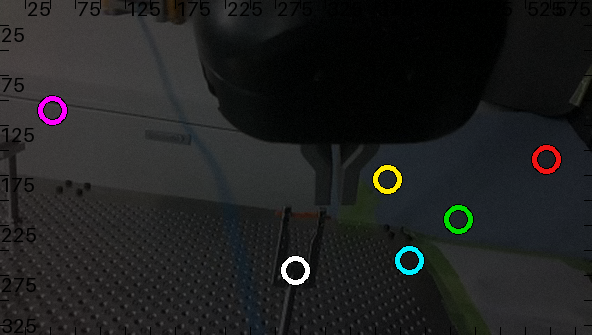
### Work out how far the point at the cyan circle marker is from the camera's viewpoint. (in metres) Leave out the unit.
0.627

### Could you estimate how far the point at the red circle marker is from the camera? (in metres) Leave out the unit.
1.019

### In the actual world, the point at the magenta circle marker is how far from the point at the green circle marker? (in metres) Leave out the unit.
1.026

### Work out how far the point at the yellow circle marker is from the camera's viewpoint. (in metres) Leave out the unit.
1.009

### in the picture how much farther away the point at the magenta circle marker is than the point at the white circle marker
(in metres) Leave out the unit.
0.782

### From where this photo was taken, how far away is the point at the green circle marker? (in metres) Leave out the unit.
0.908

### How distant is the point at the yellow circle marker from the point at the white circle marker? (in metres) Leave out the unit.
0.732

